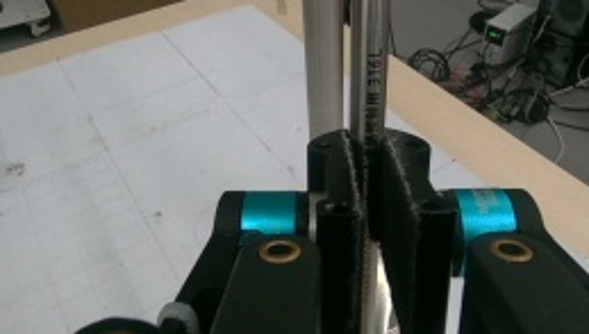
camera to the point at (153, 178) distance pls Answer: Maybe 442 mm.
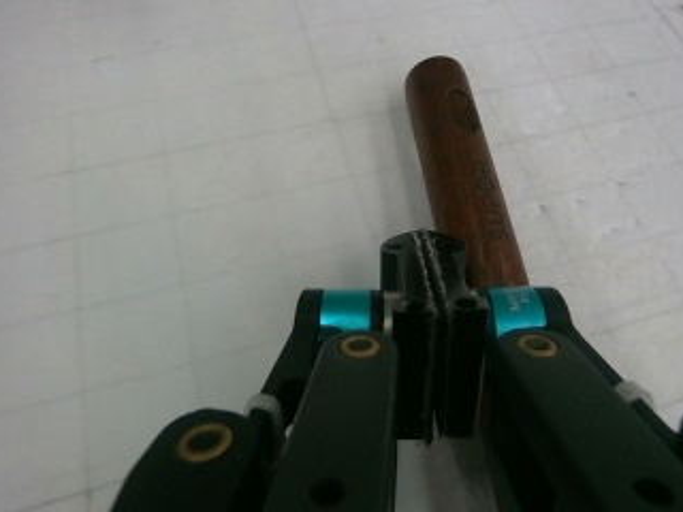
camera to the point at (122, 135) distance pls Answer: Maybe 132 mm.
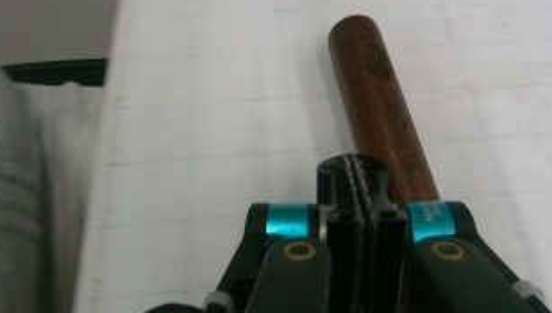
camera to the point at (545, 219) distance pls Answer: Maybe 108 mm.
